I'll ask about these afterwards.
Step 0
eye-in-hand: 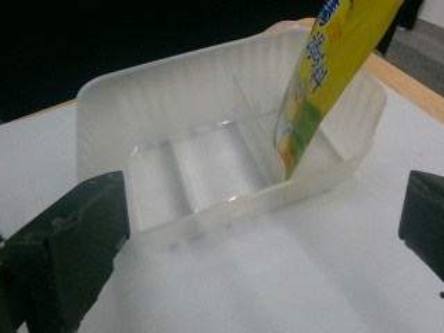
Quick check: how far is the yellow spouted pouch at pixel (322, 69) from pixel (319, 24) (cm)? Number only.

5.3

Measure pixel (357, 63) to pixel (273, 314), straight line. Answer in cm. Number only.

18.1

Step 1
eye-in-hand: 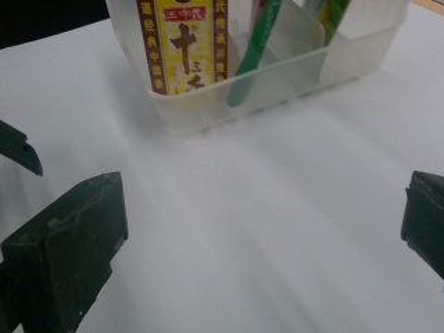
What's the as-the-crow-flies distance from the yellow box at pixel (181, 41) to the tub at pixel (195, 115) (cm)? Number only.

5.3

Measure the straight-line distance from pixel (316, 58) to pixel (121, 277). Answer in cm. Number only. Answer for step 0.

23.1

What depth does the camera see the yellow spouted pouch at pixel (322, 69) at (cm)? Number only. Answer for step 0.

19.1

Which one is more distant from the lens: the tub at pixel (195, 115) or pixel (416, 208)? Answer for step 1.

tub at pixel (195, 115)

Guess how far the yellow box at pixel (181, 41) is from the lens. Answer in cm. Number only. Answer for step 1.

21.1

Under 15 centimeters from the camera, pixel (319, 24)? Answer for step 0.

No

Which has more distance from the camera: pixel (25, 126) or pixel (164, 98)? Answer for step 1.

pixel (25, 126)

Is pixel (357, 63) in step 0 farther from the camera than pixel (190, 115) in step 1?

No

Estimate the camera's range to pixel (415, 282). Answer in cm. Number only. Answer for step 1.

16.8

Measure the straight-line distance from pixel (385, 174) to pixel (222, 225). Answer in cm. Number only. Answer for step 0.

16.5

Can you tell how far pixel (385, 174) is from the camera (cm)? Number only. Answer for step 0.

28.4

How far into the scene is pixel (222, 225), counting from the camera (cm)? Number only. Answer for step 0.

26.9

